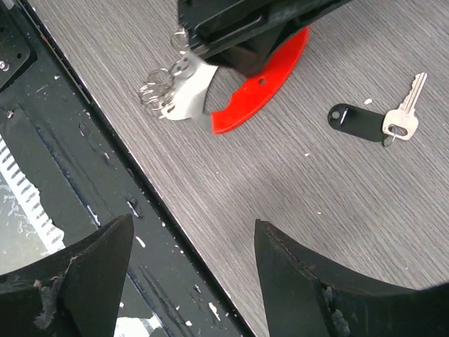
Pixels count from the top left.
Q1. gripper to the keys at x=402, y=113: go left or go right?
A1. right

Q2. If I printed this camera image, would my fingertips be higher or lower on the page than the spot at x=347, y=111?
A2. lower

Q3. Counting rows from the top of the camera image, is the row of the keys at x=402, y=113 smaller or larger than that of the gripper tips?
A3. smaller

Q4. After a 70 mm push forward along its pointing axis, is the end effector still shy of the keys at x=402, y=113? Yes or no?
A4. yes

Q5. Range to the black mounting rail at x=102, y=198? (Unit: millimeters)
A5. 310 mm

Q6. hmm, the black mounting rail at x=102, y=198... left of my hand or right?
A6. left

